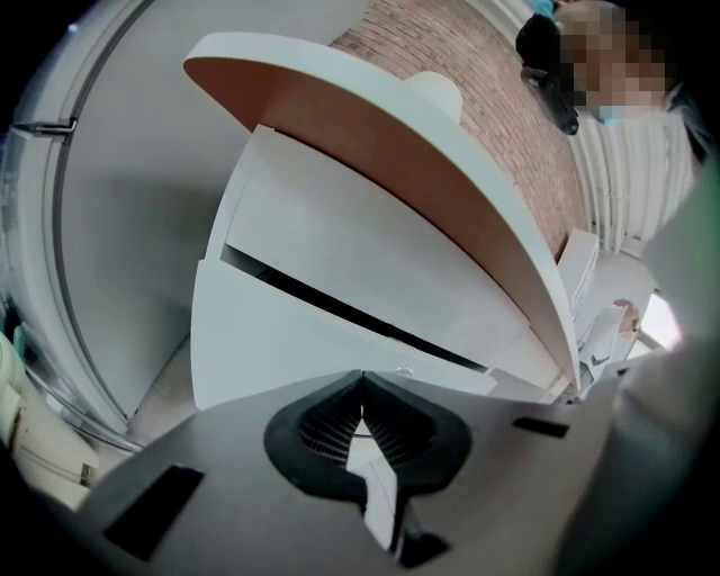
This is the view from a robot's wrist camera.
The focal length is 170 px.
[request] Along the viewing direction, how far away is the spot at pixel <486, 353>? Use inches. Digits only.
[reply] 6.5
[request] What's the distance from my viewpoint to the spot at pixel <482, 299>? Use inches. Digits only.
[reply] 5.3
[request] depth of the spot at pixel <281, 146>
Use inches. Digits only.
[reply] 3.2
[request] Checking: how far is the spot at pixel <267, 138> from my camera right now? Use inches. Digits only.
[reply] 3.0
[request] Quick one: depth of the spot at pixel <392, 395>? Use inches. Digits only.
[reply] 3.0
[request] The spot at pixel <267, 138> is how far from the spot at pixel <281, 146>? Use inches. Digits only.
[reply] 0.5
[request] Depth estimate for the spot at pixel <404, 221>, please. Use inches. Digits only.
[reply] 4.1
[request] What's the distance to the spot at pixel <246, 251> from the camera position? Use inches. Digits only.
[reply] 4.0
